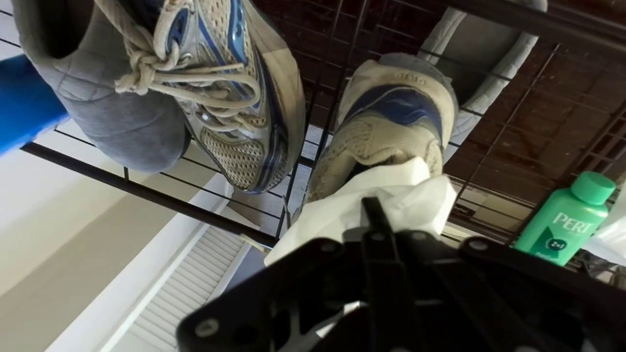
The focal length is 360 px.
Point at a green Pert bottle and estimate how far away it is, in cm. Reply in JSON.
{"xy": [562, 225], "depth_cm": 27.3}
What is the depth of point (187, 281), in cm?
153.3
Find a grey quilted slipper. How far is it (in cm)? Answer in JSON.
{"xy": [113, 117], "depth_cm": 27.4}
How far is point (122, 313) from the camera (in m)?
1.20
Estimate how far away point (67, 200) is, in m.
1.05
